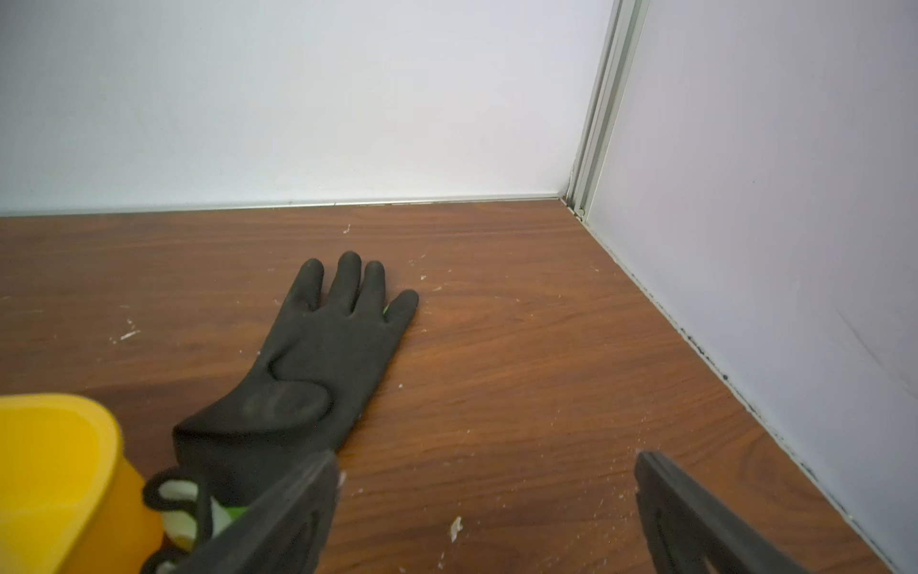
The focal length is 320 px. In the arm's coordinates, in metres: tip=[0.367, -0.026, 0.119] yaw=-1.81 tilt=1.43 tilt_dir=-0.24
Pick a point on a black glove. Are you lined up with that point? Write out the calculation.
Black glove: pixel (291, 411)
Spot straight below the gripper: below the image
Error right in the image ≈ -0.110 m
Error up in the image ≈ 0.066 m
Image right, in the arm's axes = (cos(yaw), sin(yaw)) = (cos(-1.81), sin(-1.81)) = (-0.237, -0.972)
Image up, in the arm's axes = (-sin(yaw), cos(yaw)) = (0.972, -0.237)
Move = error right * image right + error up * image up = -0.110 * (-0.237, -0.972) + 0.066 * (0.972, -0.237) = (0.090, 0.091) m
New position = tip + move = (0.367, -0.026) + (0.090, 0.091) = (0.457, 0.065) m
Distance to move = sqrt(0.090^2 + 0.091^2) = 0.128 m
Lined up (within 0.02 m)? 0.128 >= 0.02, so no
